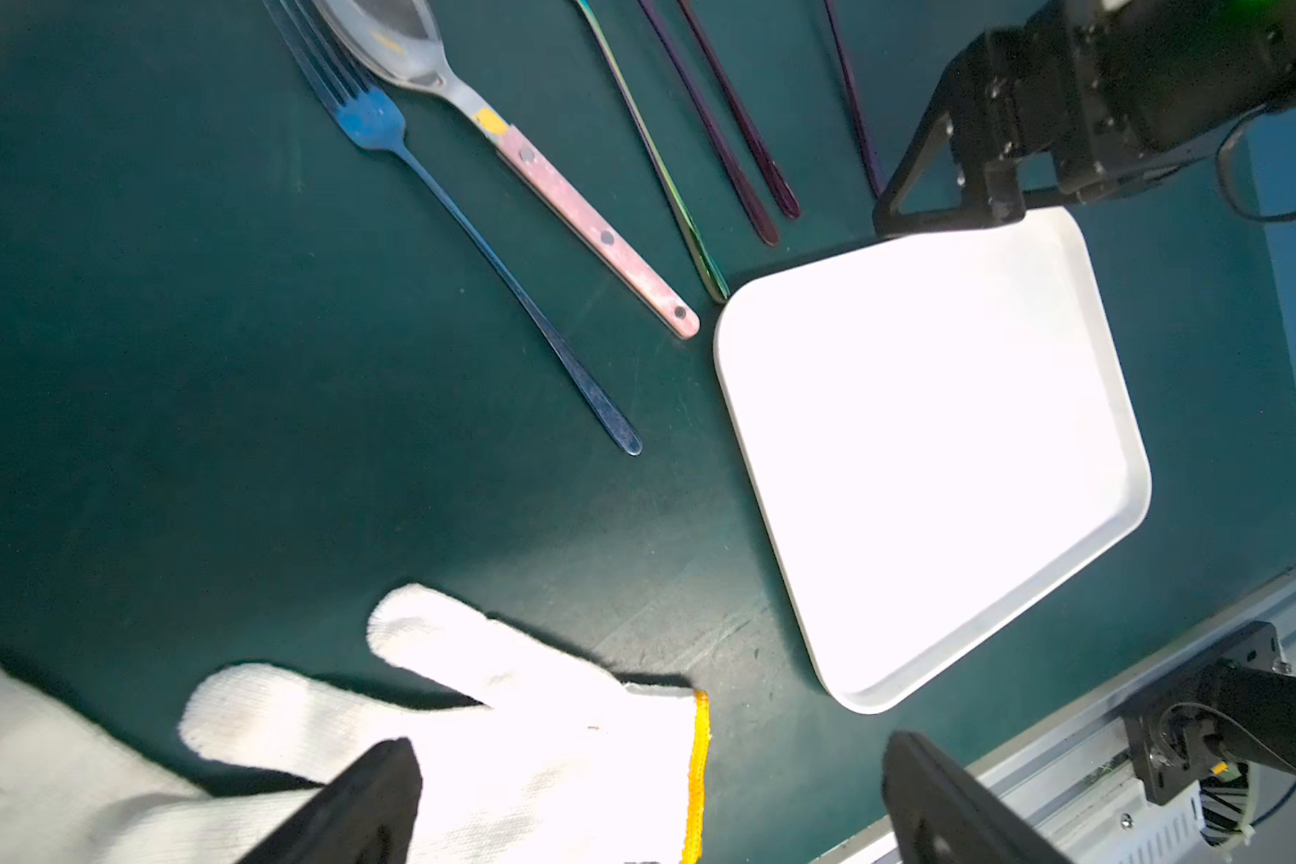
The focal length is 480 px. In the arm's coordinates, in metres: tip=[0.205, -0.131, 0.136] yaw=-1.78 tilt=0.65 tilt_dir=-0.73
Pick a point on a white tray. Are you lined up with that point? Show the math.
White tray: at (922, 372)
Where the gripper would land if it went straight down: (551, 605)
Error right in the image ≈ 0.221 m
Error up in the image ≈ 0.114 m
Image right, in the arm's axes = (cos(yaw), sin(yaw)) = (cos(-1.78), sin(-1.78)) = (-0.208, -0.978)
Image up, in the arm's axes = (-sin(yaw), cos(yaw)) = (0.978, -0.208)
Move = error right × image right + error up × image up = 0.221 × (-0.208, -0.978) + 0.114 × (0.978, -0.208) = (0.066, -0.240) m
Goal = tip + move = (0.205, -0.131) + (0.066, -0.240) = (0.271, -0.371) m
Length of the move = √(0.066² + (-0.240)²) = 0.249 m
Lined up (within 0.02 m)? 0.249 ≥ 0.02, so no
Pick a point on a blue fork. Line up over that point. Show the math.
Blue fork: at (355, 99)
Where the gripper would land if it went straight down: (551, 605)
Error right in the image ≈ -0.081 m
Error up in the image ≈ 0.195 m
Image right, in the arm's axes = (cos(yaw), sin(yaw)) = (cos(-1.78), sin(-1.78)) = (-0.208, -0.978)
Image up, in the arm's axes = (-sin(yaw), cos(yaw)) = (0.978, -0.208)
Move = error right × image right + error up × image up = -0.081 × (-0.208, -0.978) + 0.195 × (0.978, -0.208) = (0.208, 0.039) m
Goal = tip + move = (0.205, -0.131) + (0.208, 0.039) = (0.413, -0.092) m
Length of the move = √(0.208² + 0.039²) = 0.212 m
Lined up already (within 0.02 m)? 0.212 ≥ 0.02, so no
